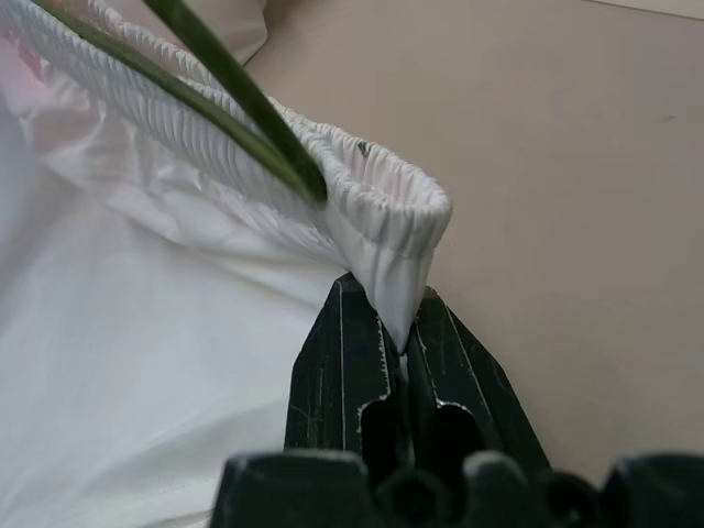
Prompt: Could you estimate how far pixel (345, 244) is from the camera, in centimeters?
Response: approximately 7.3 cm

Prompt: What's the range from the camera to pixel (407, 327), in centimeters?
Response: approximately 6.9 cm

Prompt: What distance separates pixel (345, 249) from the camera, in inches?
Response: approximately 2.9 in

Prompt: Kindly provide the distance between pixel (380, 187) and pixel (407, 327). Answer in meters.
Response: approximately 0.023 m

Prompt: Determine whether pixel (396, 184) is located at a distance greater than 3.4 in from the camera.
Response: no

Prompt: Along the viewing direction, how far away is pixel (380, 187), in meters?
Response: approximately 0.071 m

